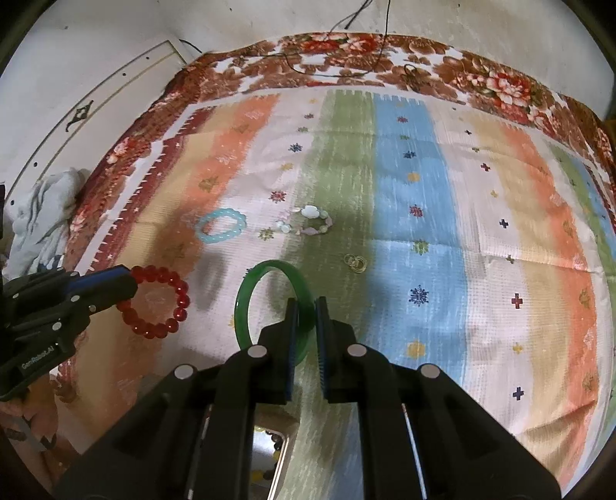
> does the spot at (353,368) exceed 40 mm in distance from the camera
yes
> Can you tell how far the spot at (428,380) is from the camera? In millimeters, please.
60 mm
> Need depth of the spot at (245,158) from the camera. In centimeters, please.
38.3 cm
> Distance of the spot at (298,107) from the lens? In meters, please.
0.450 m
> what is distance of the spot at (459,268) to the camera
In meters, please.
0.238 m
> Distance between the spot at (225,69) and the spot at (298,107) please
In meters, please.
0.474 m
